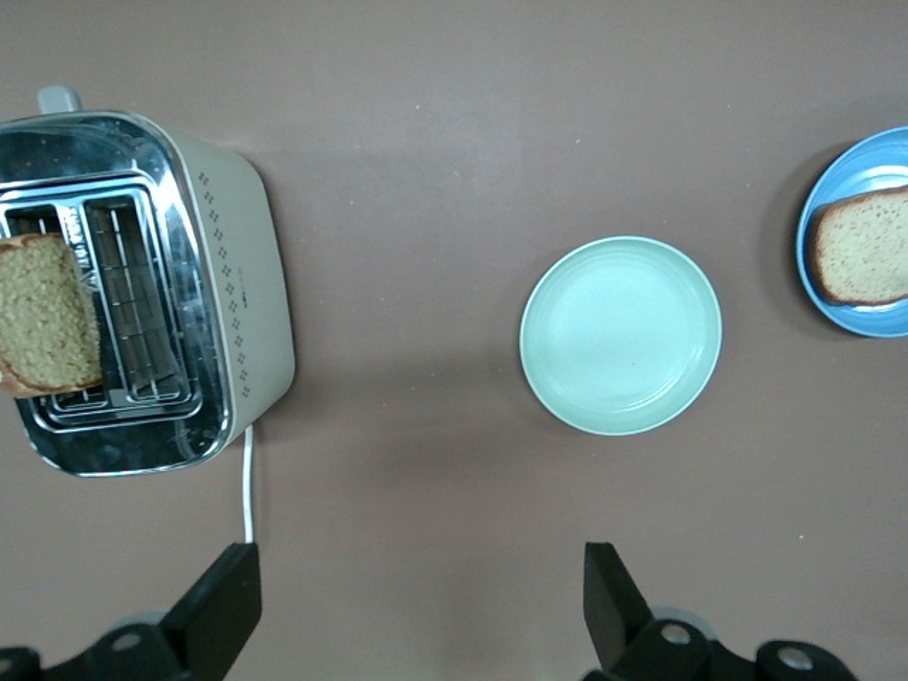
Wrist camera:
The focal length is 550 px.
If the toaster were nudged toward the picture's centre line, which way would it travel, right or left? right
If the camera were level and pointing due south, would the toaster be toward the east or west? east
